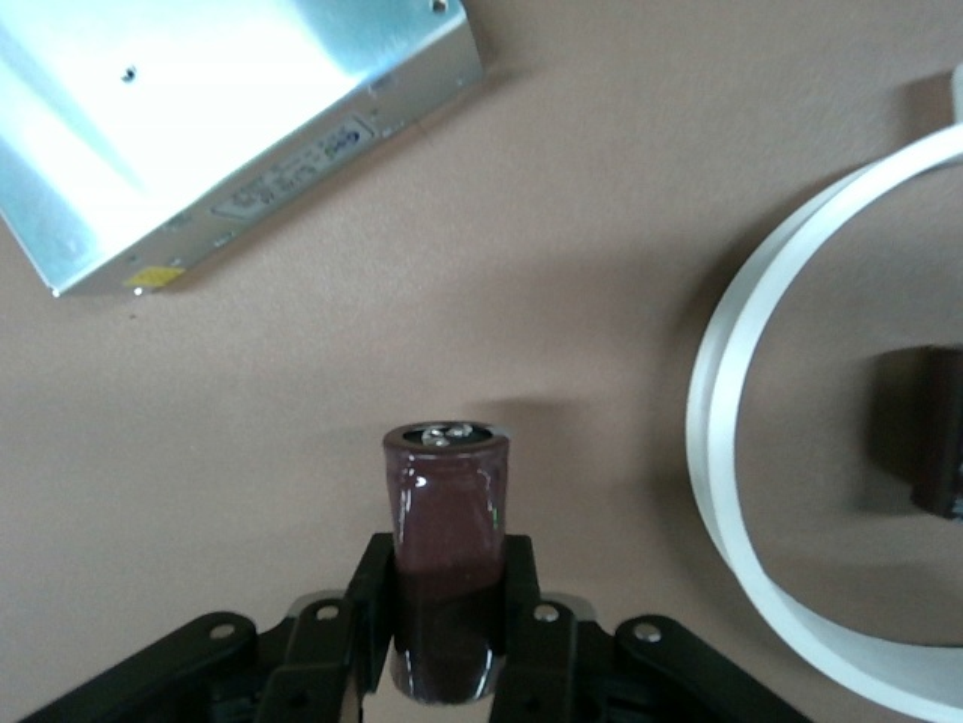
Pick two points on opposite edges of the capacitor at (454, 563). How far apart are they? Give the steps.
Actual size ≈ 2.5 cm
Edge pixels: (394, 563), (504, 563)
Size in pixels = 504 − 394 = 110 px
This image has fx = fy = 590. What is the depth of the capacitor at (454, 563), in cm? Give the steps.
Distance from the camera = focal length × actual size ÷ size in pixels = 590 × 2.5 ÷ 110 = 13.4 cm
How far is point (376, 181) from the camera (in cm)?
18.0
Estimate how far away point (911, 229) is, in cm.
16.7
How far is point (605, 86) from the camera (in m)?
0.17
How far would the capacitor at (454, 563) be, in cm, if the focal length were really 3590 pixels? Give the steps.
Distance from the camera = focal length × actual size ÷ size in pixels = 3590 × 2.5 ÷ 110 = 81.6 cm
